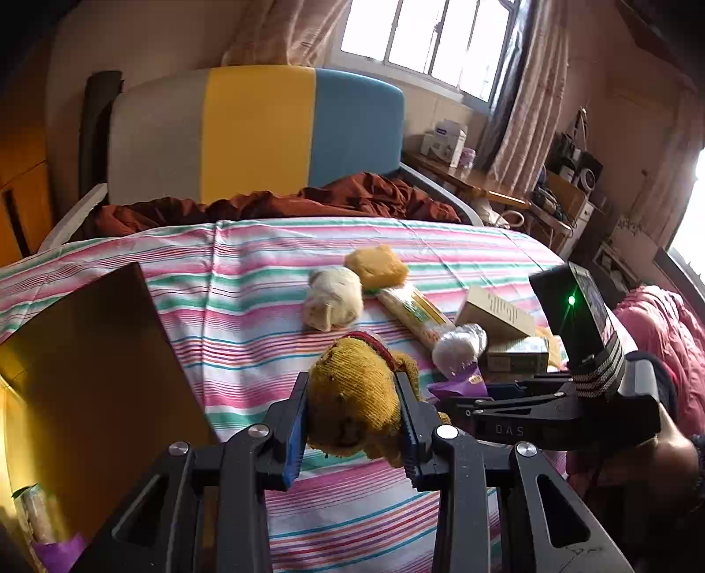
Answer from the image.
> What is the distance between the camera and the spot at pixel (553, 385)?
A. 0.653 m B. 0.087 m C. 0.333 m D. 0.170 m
D. 0.170 m
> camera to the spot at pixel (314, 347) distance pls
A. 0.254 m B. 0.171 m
A. 0.254 m
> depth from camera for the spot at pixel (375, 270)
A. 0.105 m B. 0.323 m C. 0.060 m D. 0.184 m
B. 0.323 m
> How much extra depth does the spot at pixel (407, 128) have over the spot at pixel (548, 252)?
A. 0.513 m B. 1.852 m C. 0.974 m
A. 0.513 m
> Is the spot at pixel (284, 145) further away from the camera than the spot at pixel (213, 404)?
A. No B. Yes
B. Yes
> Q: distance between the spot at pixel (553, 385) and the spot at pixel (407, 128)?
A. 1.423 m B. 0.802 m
A. 1.423 m
